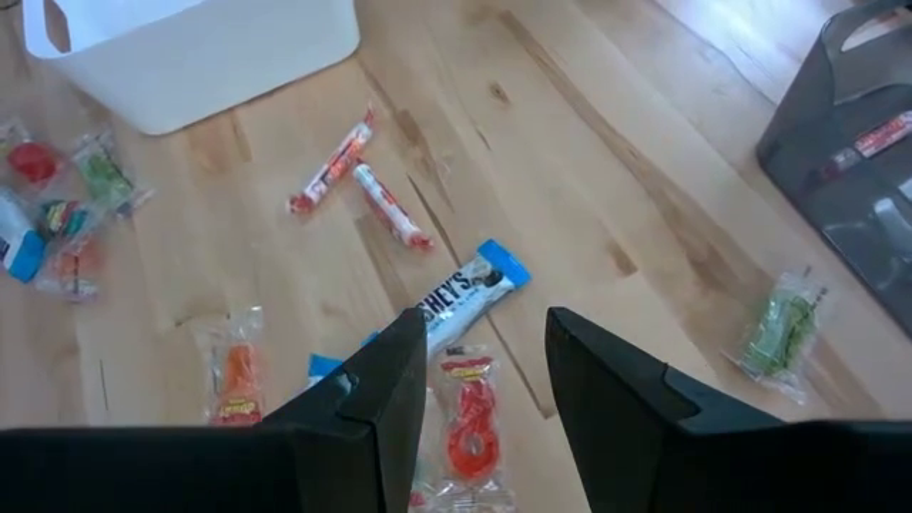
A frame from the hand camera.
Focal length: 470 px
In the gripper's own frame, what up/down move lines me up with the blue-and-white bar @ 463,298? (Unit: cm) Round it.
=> down: 5 centimetres
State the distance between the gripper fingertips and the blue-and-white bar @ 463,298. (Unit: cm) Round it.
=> 14 centimetres
